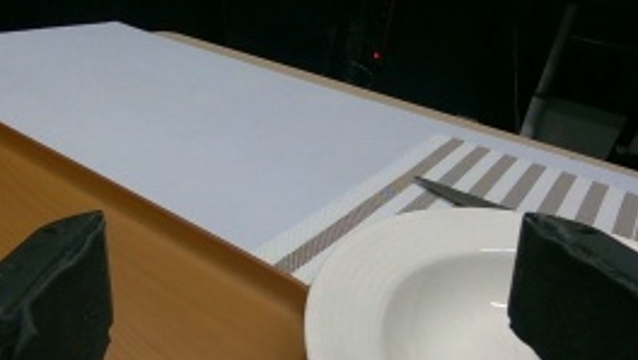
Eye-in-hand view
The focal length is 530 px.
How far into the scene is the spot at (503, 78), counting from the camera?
Approximately 194.9 cm.
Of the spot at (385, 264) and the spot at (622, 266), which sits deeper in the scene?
The spot at (385, 264).
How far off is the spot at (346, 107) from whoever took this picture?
Approximately 51.9 cm.
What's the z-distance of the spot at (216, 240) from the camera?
Approximately 25.5 cm.
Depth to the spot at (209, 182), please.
Approximately 33.9 cm.
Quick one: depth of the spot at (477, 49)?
Approximately 192.2 cm.
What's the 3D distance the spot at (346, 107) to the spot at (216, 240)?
Approximately 29.2 cm.
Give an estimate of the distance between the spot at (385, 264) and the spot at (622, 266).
Approximately 15.8 cm.
